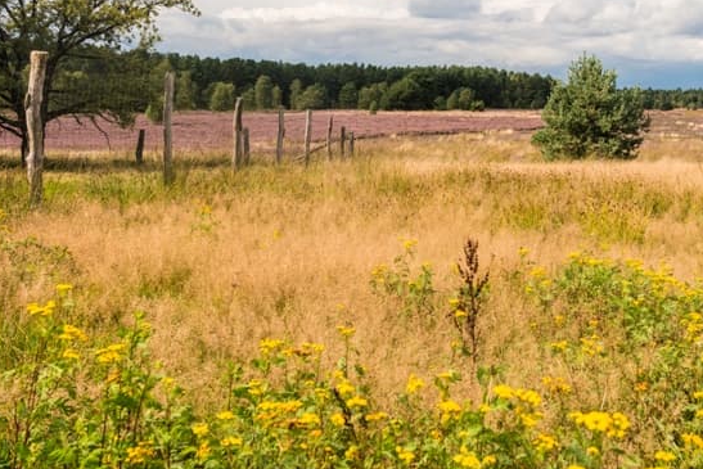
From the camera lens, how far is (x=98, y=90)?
2662 centimetres

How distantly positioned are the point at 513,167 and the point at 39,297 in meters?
12.2

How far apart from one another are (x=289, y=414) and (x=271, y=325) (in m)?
2.83

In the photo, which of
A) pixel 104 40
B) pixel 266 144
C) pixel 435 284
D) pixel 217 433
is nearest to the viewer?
pixel 217 433

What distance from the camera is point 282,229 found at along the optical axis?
9.95m

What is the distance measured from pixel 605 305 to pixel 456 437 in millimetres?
3901

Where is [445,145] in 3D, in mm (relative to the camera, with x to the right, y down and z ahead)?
(5830, -5389, 40779)

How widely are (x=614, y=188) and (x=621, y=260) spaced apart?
493 centimetres

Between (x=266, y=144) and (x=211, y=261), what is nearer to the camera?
(x=211, y=261)

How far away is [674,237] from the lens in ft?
31.9

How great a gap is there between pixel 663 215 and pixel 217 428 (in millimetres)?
10152

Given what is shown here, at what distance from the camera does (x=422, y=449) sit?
122 inches

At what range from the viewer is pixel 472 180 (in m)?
13.6

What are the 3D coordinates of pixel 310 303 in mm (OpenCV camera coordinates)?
(-337, 631, 6466)

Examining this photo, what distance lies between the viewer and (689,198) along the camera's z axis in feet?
40.1

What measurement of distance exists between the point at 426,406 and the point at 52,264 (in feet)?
16.3

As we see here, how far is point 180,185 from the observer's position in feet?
43.6

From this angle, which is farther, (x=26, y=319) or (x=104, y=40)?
(x=104, y=40)

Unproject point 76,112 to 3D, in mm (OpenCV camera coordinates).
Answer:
(-9792, -4508, 26583)

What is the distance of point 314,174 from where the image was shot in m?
14.9

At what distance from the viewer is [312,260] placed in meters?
7.82

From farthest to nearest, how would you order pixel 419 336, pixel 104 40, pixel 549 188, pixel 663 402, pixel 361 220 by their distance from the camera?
pixel 104 40 > pixel 549 188 > pixel 361 220 > pixel 419 336 > pixel 663 402

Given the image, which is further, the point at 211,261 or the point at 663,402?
the point at 211,261
